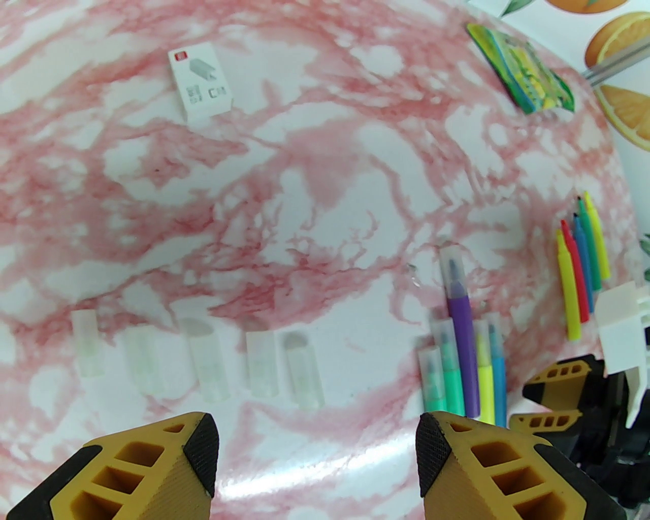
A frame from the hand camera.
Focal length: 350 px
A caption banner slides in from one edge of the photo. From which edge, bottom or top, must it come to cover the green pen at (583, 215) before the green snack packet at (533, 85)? bottom
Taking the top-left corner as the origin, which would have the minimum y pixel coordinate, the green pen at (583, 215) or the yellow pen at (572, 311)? the green pen
